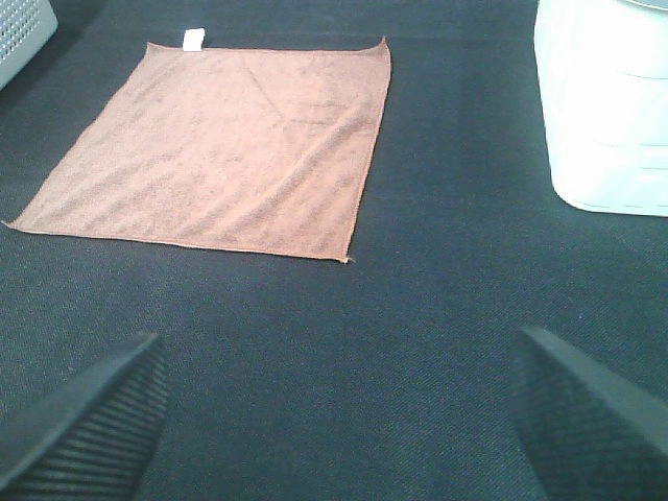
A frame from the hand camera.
[request] How far apart, point to point, are pixel (42, 47) and pixel (133, 395)? (in centimetres) Roughly is fine.
[reply] approximately 77 cm
[request] Using depth, how far is pixel (631, 242) from pixel (334, 463)? (in centimetres) Roughly is fine.
[reply] approximately 30 cm
[request] how far between pixel (300, 395) and pixel (44, 254)
(in centimetres) Roughly is fine.
[reply] approximately 28 cm
[request] Work out which of pixel (133, 395) and pixel (42, 47) is closer to the camera.
[reply] pixel (133, 395)
